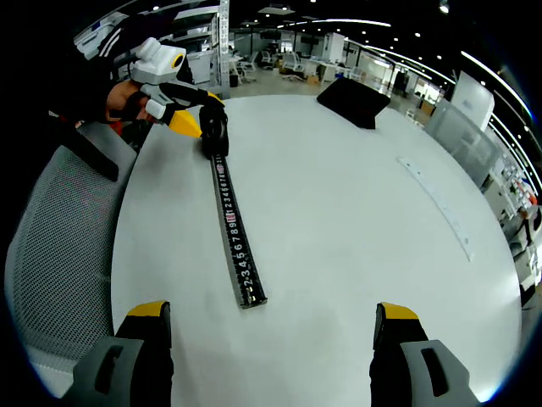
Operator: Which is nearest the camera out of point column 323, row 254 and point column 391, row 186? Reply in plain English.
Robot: Point column 323, row 254 is the nearer one.
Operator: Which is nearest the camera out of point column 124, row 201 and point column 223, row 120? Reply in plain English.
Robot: Point column 124, row 201 is the nearer one.
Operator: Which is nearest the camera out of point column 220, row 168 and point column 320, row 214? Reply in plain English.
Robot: Point column 320, row 214 is the nearer one.
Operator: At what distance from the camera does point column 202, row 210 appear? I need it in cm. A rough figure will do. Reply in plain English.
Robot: That's 21 centimeters.
